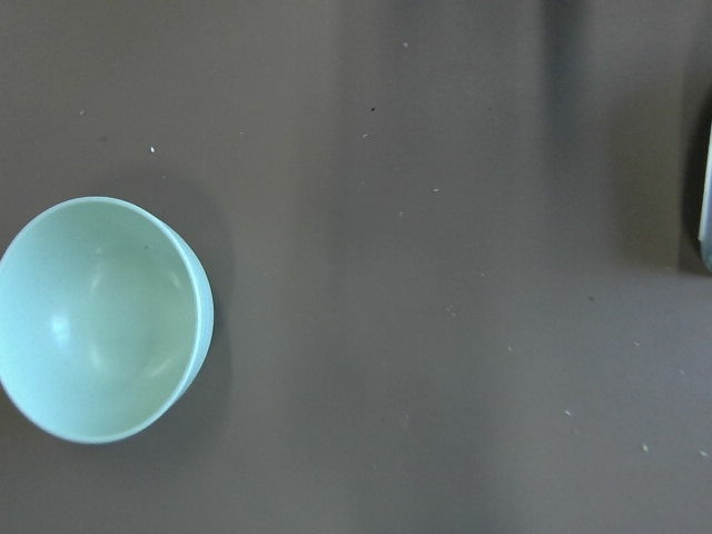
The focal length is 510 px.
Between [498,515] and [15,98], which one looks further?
[15,98]

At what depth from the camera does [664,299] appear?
0.917 ft

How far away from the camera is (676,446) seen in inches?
10.88

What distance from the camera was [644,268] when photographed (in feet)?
0.924

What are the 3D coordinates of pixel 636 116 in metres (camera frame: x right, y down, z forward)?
(0.155, -0.083, 0.285)

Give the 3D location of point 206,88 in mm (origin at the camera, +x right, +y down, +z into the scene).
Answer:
(-98, -115, 335)

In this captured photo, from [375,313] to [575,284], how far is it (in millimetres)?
115

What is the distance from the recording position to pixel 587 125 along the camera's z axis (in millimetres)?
289

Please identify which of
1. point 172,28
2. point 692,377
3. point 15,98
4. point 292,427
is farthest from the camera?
point 15,98

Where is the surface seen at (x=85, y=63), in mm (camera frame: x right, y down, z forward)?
(-187, -138, 352)

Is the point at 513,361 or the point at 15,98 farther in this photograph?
the point at 15,98

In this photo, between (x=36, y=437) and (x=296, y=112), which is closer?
(x=296, y=112)

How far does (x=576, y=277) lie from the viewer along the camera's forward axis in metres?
0.288

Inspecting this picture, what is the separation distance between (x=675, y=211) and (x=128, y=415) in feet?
1.078

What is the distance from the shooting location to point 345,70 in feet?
1.041

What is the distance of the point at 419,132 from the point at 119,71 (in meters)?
0.208

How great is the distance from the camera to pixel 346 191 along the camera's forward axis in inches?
12.40

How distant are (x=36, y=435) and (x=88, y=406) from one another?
0.080 meters

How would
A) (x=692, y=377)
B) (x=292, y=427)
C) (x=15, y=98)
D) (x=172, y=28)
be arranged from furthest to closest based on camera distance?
1. (x=15, y=98)
2. (x=172, y=28)
3. (x=292, y=427)
4. (x=692, y=377)

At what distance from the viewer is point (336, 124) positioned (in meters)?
0.317

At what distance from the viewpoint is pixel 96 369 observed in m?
0.332

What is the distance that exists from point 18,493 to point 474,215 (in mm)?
361

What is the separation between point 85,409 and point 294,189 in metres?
0.183
